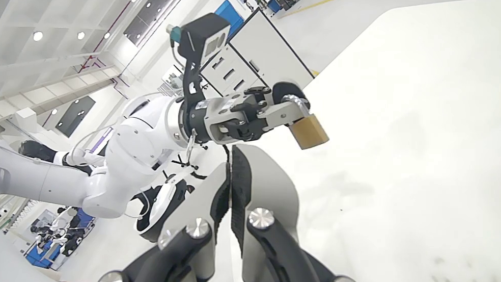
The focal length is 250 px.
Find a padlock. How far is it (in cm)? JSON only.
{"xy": [310, 131], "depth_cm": 26.0}
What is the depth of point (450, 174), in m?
0.238
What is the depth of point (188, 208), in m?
0.098
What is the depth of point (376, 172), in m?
0.312
